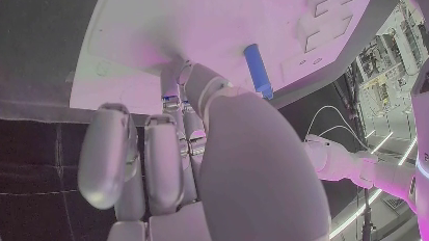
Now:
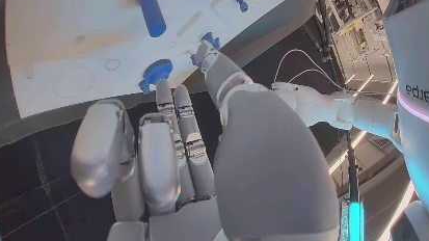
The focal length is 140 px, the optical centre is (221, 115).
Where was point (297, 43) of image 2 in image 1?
[330, 98]
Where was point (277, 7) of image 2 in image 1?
[322, 68]
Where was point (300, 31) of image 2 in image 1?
[331, 86]
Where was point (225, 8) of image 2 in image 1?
[288, 67]
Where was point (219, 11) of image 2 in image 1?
[284, 69]
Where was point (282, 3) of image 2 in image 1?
[326, 65]
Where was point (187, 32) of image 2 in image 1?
hidden
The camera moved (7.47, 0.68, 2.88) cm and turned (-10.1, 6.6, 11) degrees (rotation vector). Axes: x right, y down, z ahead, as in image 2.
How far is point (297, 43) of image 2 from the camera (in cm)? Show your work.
In image 1: (330, 98)
Lens distortion: too large to triangulate
Depth ≈ 65.2 cm
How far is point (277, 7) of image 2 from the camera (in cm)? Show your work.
In image 1: (322, 68)
Lens distortion: too large to triangulate
Depth ≈ 30.7 cm
